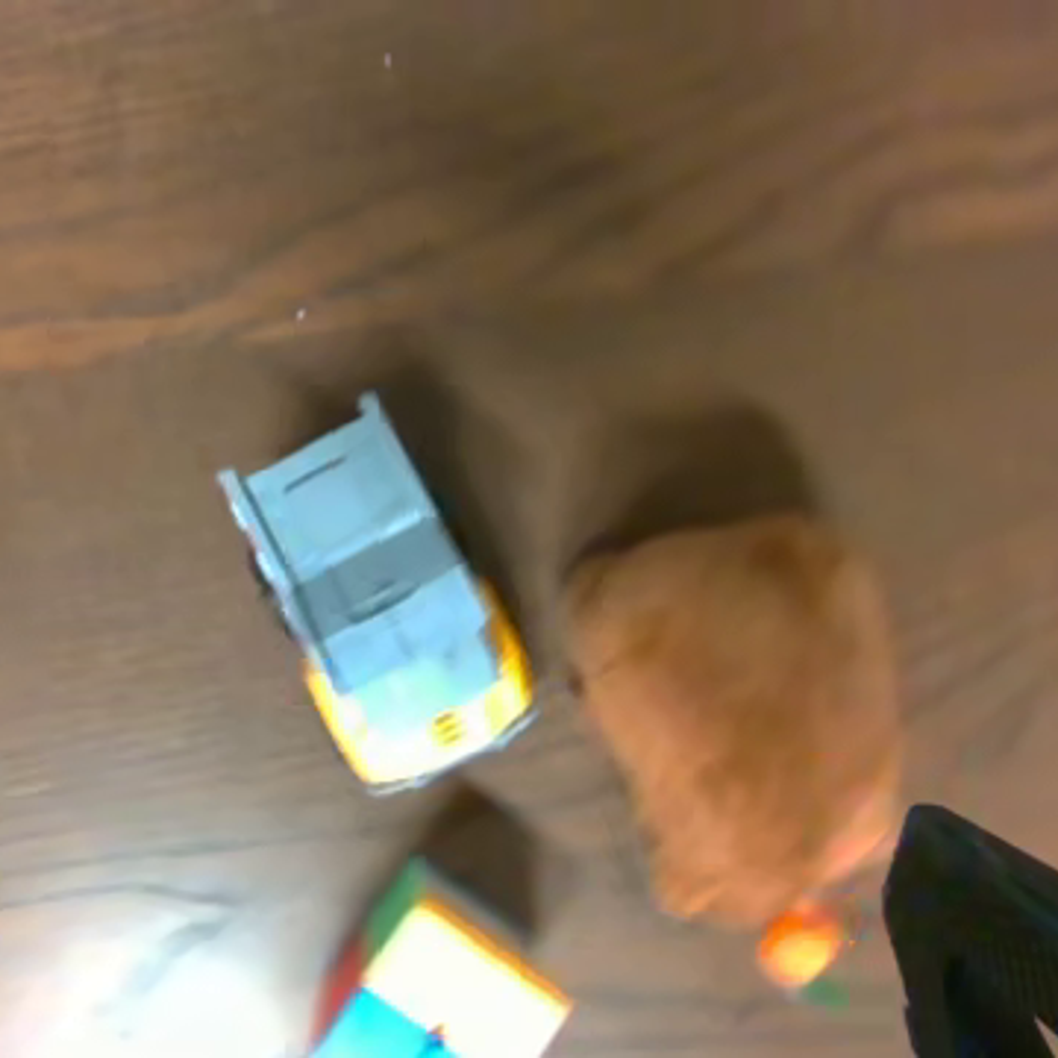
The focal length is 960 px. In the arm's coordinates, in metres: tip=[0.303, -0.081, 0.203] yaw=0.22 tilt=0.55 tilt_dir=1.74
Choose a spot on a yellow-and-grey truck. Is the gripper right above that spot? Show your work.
Yellow-and-grey truck: pixel (377, 603)
Going straight down, the gripper lands at: (401, 735)
Gap right in the image ≈ -0.006 m
Gap up in the image ≈ 0.032 m
Image right, in the arm's axes = (cos(yaw), sin(yaw)) = (cos(0.22), sin(0.22)) = (0.976, 0.218)
Image up, in the arm's axes = (-sin(yaw), cos(yaw)) = (-0.218, 0.976)
Move = gap right * image right + gap up * image up = -0.006 * (0.976, 0.218) + 0.032 * (-0.218, 0.976) = (-0.013, 0.030) m
Goal = tip + move = (0.303, -0.081) + (-0.013, 0.030) = (0.290, -0.051) m
Length of the move = sqrt((-0.013)^2 + 0.030^2) = 0.033 m
Lined up (within 0.02 m)? 0.033 >= 0.02, so no
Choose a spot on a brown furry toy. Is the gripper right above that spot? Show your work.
Brown furry toy: pixel (745, 706)
Going straight down, the gripper lands at: (401, 735)
Gap right in the image ≈ 0.085 m
Gap up in the image ≈ 0.007 m
Image right, in the arm's axes = (cos(yaw), sin(yaw)) = (cos(0.22), sin(0.22)) = (0.976, 0.218)
Image up, in the arm's axes = (-sin(yaw), cos(yaw)) = (-0.218, 0.976)
Move = gap right * image right + gap up * image up = 0.085 * (0.976, 0.218) + 0.007 * (-0.218, 0.976) = (0.081, 0.025) m
Goal = tip + move = (0.303, -0.081) + (0.081, 0.025) = (0.384, -0.056) m
Length of the move = sqrt(0.081^2 + 0.025^2) = 0.085 m
Lined up (within 0.02 m)? 0.085 >= 0.02, so no
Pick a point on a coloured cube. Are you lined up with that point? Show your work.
Coloured cube: pixel (442, 985)
Going straight down, the gripper lands at: (401, 735)
Gap right in the image ≈ 0.010 m
Gap up in the image ≈ -0.068 m
Image right, in the arm's axes = (cos(yaw), sin(yaw)) = (cos(0.22), sin(0.22)) = (0.976, 0.218)
Image up, in the arm's axes = (-sin(yaw), cos(yaw)) = (-0.218, 0.976)
Move = gap right * image right + gap up * image up = 0.010 * (0.976, 0.218) + (-0.068) * (-0.218, 0.976) = (0.025, -0.064) m
Goal = tip + move = (0.303, -0.081) + (0.025, -0.064) = (0.328, -0.145) m
Length of the move = sqrt(0.025^2 + (-0.064)^2) = 0.069 m
Lined up (within 0.02 m)? 0.069 >= 0.02, so no
